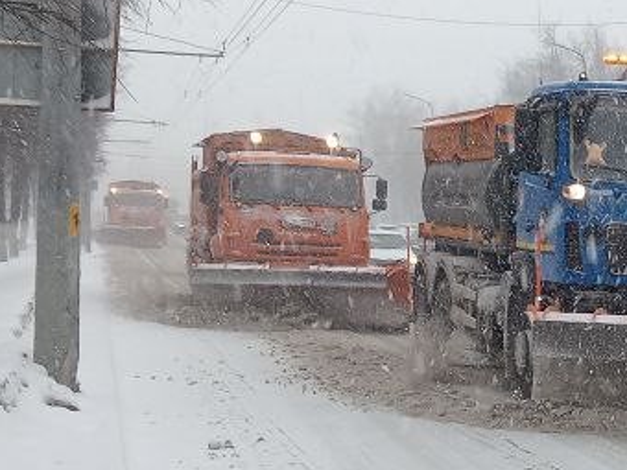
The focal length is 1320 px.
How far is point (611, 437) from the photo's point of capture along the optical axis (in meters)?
10.5

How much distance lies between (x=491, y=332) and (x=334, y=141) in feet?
32.1

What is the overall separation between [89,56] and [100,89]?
1.03 feet

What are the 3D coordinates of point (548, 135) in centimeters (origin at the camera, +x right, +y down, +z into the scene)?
(217, -92, 1215)

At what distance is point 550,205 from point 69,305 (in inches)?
178

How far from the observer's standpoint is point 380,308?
2077cm

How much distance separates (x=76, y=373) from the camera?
12831mm

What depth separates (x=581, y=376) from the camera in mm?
11301

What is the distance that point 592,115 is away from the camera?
11861 mm

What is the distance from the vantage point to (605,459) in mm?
9519

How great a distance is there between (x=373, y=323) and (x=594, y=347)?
10.2 metres

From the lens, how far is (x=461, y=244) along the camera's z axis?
15518 millimetres

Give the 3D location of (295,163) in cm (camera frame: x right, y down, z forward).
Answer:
(-28, -119, 2208)

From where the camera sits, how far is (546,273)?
11.9m

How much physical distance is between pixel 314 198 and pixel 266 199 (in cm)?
81

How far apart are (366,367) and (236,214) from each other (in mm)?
6730

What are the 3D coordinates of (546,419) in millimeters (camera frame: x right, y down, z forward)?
(1990, 1571, 11122)

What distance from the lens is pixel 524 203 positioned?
41.2ft

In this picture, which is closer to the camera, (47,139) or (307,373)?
(47,139)

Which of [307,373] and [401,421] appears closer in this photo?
[401,421]
